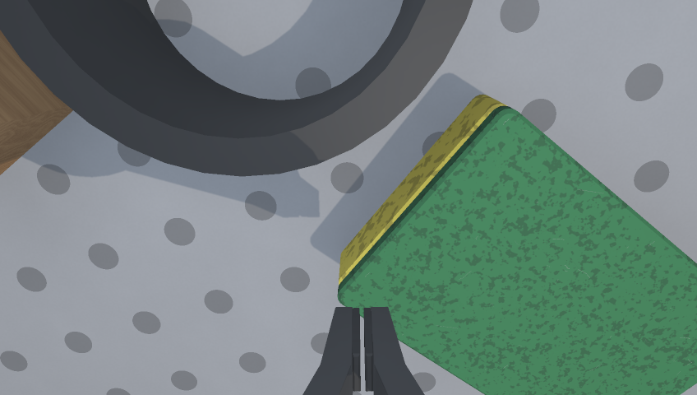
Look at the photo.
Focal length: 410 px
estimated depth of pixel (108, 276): 15.4 centimetres
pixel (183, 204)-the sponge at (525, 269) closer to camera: The sponge at (525, 269)
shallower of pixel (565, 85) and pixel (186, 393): Pixel (565, 85)
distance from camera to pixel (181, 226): 14.5 centimetres
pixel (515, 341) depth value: 12.8 centimetres
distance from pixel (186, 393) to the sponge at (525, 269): 14.7 centimetres
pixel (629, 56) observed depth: 12.1 centimetres
